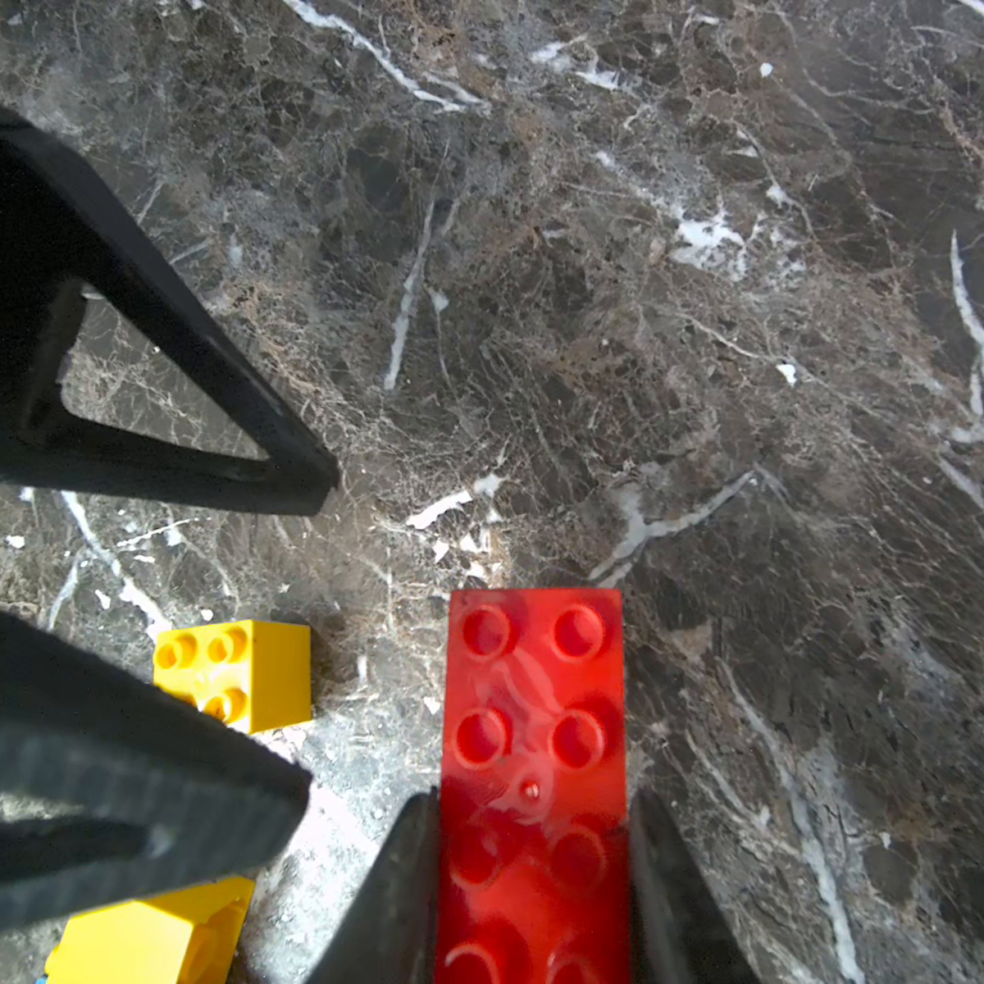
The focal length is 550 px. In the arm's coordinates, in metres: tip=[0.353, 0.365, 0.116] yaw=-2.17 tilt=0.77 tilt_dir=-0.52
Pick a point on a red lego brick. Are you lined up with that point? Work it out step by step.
Red lego brick: pixel (533, 890)
Spot straight below the gripper: (526, 820)
Gap right in the picture ~ 0.002 m
Gap up in the picture ~ -0.007 m
Picture right, in the arm's axes = (cos(yaw), sin(yaw)) = (cos(-2.17), sin(-2.17)) = (-0.564, -0.826)
Picture up, in the arm's axes = (-sin(yaw), cos(yaw)) = (0.826, -0.564)
Move = gap right * picture right + gap up * picture up = 0.002 * (-0.564, -0.826) + (-0.007) * (0.826, -0.564) = (-0.007, 0.002) m
New position = tip + move = (0.353, 0.365) + (-0.007, 0.002) = (0.346, 0.367) m
Length of the move = sqrt((-0.007)**2 + 0.002**2) = 0.007 m
Lined up (within 0.02 m)? 0.007 < 0.02, so yes
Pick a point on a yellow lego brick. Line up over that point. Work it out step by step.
Yellow lego brick: pixel (166, 937)
Spot straight below the gripper: (526, 820)
Gap right in the picture ~ -0.108 m
Gap up in the picture ~ -0.044 m
Picture right, in the arm's axes = (cos(yaw), sin(yaw)) = (cos(-2.17), sin(-2.17)) = (-0.564, -0.826)
Picture up, in the arm's axes = (-sin(yaw), cos(yaw)) = (0.826, -0.564)
Move = gap right * picture right + gap up * picture up = -0.108 * (-0.564, -0.826) + (-0.044) * (0.826, -0.564) = (0.025, 0.114) m
New position = tip + move = (0.353, 0.365) + (0.025, 0.114) = (0.378, 0.479) m
Length of the move = sqrt(0.025**2 + 0.114**2) = 0.117 m
Lined up before the move (within 0.02 m)? 0.117 >= 0.02, so no
